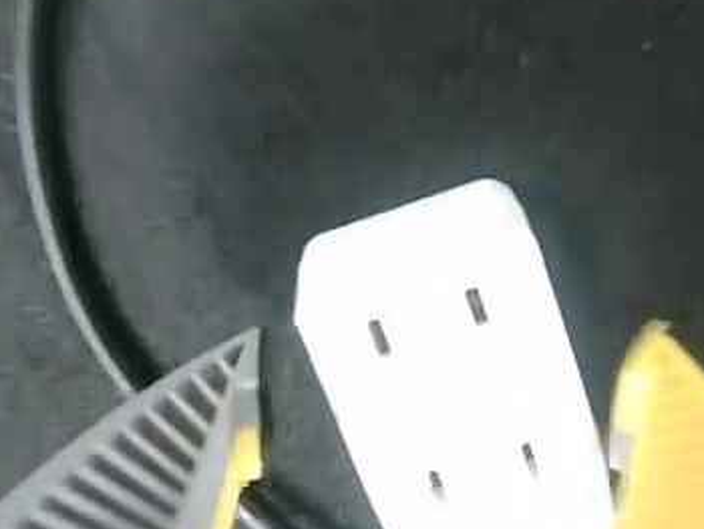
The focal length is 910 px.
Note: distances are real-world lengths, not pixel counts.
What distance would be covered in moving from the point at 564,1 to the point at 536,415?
0.171ft

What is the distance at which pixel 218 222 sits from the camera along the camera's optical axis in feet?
0.408

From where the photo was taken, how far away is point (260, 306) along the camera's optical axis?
129mm

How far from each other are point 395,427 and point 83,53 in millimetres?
63

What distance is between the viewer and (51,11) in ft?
0.373

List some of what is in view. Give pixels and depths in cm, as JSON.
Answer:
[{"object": "white socket block", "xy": [455, 391], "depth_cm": 11.8}]

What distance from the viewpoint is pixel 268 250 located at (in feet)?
0.413

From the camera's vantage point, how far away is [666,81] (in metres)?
0.117

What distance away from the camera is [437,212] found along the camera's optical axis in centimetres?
11.6

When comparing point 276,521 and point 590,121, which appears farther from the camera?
point 276,521

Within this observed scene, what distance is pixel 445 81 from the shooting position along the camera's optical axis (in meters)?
0.117

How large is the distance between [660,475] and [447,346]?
0.033 m

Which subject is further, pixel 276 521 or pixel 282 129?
pixel 276 521

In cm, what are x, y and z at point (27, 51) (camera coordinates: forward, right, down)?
(11.6, -4.2, -2.8)

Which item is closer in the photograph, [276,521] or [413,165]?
[413,165]

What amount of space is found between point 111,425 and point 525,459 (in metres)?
0.053

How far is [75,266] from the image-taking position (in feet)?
0.417

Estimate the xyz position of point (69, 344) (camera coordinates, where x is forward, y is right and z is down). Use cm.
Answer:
(13.2, -4.1, 1.2)
